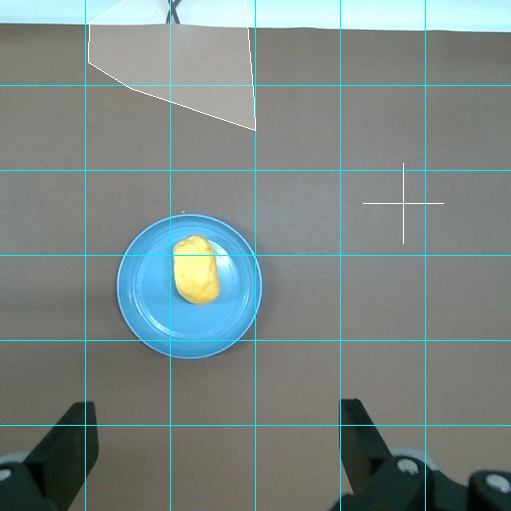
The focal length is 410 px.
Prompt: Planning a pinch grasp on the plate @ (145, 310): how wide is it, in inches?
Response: 7.8 inches

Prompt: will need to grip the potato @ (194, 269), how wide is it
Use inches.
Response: 2.2 inches

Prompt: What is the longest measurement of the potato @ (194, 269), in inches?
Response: 3.5 inches

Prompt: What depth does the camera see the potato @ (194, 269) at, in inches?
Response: 21.1 inches

